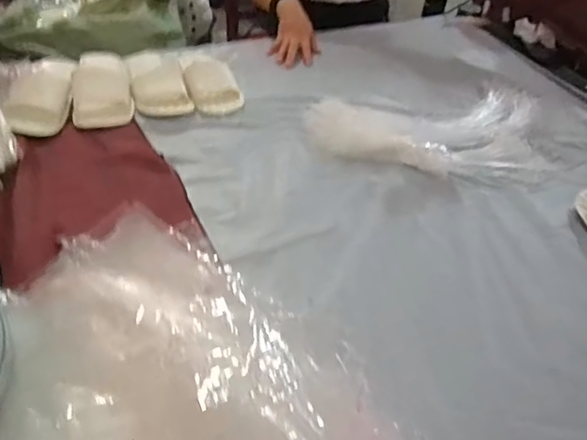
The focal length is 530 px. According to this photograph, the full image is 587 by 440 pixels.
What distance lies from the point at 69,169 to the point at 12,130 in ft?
0.350

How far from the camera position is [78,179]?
2.480 ft

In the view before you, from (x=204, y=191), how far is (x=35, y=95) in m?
0.323

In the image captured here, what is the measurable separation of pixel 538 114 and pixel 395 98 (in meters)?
0.262

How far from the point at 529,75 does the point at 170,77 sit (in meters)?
0.715

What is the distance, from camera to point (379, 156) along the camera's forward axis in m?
0.852

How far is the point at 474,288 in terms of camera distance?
68.2 cm

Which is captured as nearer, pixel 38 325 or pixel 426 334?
pixel 38 325

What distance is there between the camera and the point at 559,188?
0.835m

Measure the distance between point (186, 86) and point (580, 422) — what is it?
751 mm

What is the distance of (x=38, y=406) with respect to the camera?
493 mm

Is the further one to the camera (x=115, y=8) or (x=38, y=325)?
(x=115, y=8)

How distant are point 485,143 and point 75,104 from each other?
67.2 centimetres

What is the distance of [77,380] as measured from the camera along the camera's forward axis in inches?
19.65

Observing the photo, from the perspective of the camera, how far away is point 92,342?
52.2 cm

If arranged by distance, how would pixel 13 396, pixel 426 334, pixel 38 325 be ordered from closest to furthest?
pixel 13 396 < pixel 38 325 < pixel 426 334

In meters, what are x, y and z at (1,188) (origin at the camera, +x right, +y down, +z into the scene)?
(-0.394, -0.042, 0.717)

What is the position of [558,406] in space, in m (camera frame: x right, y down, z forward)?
(0.290, 0.204, 0.586)

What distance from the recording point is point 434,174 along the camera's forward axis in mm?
805

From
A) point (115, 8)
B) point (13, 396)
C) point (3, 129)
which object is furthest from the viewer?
point (115, 8)

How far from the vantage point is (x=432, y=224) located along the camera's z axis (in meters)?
0.747

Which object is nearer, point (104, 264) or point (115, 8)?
point (104, 264)

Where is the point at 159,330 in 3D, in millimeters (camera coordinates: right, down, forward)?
(-123, 102, 493)
